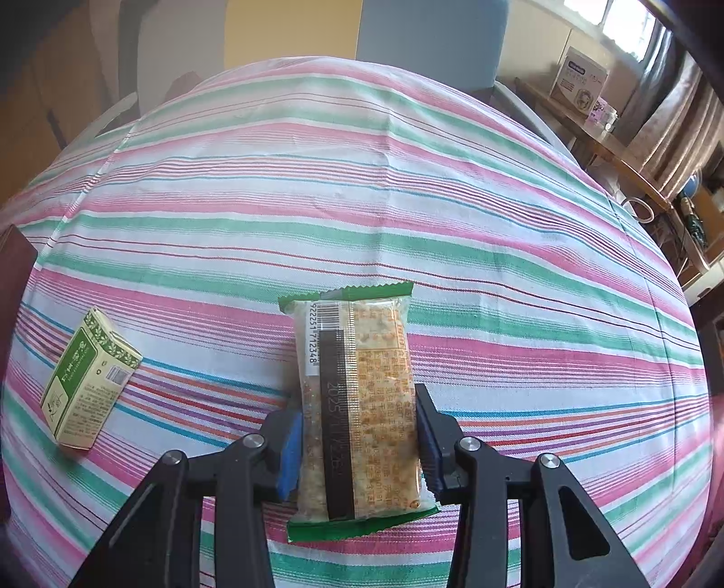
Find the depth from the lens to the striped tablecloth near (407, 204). 16.2 centimeters
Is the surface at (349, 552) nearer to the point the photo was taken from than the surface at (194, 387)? yes
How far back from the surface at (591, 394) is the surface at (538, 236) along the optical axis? 4.9 centimeters
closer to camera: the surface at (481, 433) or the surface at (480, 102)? the surface at (481, 433)
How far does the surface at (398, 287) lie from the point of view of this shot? 10.8 centimeters
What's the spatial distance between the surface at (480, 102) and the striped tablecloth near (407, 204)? 19.4 centimeters
